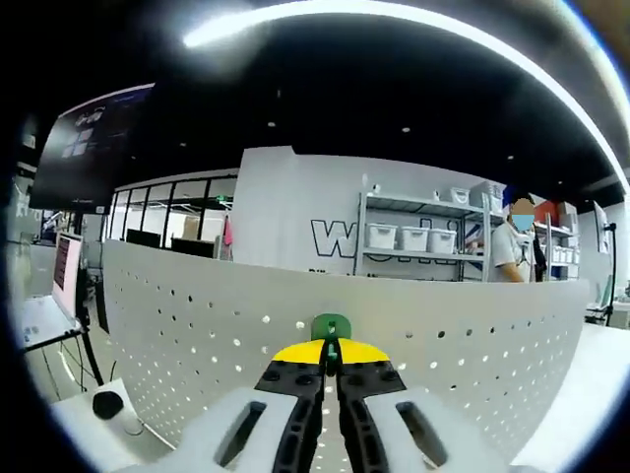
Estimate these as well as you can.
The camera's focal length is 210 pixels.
<question>distance camera the plate at pixel 433,374
Use meters. Number only.</question>
<answer>0.12</answer>
<question>What's the as-the-crow-flies distance from the green hook at pixel 331,326 to the plate at pixel 433,374? Use meters. Number only.</question>
<answer>0.09</answer>
<question>Which one is less deep in the scene, the spot at pixel 367,195 or the green hook at pixel 331,326?</question>
<answer>green hook at pixel 331,326</answer>
<question>Calculate the distance from the spot at pixel 338,156 to the spot at pixel 488,305. Use meters. Number only.</question>
<answer>2.90</answer>
<question>Is the spot at pixel 408,273 located more distant from the camera compared to the spot at pixel 488,305? (Y/N)</question>
<answer>Y</answer>
<question>Give me the range from the camera to the spot at pixel 283,243. Use meters. Number only.</question>
<answer>2.62</answer>
<question>Of the two, the spot at pixel 283,235 and the spot at pixel 217,276, which is closest to the camera?</question>
<answer>spot at pixel 217,276</answer>
